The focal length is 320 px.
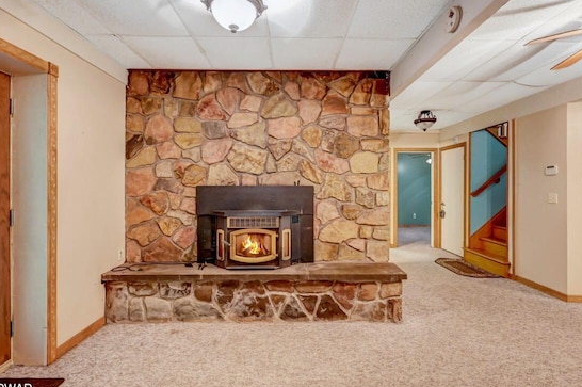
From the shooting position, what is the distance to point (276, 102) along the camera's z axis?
3248 mm

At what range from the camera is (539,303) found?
3351 mm

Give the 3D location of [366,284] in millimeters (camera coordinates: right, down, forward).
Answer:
(678, 812, 2875)

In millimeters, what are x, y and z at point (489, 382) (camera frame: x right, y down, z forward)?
(1256, 1189, 2030)

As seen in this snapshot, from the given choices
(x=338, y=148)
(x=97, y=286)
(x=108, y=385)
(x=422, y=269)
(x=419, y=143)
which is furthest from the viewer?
(x=419, y=143)

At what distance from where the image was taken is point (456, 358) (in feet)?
7.54

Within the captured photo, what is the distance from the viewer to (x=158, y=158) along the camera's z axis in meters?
3.25

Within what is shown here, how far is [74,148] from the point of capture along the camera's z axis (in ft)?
8.14

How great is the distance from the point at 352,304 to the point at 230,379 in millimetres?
1249

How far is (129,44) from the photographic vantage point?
103 inches

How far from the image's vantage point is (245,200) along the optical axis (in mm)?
3261

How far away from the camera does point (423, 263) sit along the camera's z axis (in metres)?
5.10

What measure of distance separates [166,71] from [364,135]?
214cm

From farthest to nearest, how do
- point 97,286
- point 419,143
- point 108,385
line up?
1. point 419,143
2. point 97,286
3. point 108,385

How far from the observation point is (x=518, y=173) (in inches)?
162

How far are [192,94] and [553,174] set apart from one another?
4.07 metres

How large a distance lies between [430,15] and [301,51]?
3.48 feet

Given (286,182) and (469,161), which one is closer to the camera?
(286,182)

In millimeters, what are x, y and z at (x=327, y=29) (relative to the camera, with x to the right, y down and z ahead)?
(276, -1231, 2327)

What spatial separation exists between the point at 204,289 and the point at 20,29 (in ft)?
7.55

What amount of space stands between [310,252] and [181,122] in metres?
1.88

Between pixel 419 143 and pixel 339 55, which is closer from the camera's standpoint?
pixel 339 55

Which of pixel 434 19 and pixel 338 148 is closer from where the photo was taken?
pixel 434 19
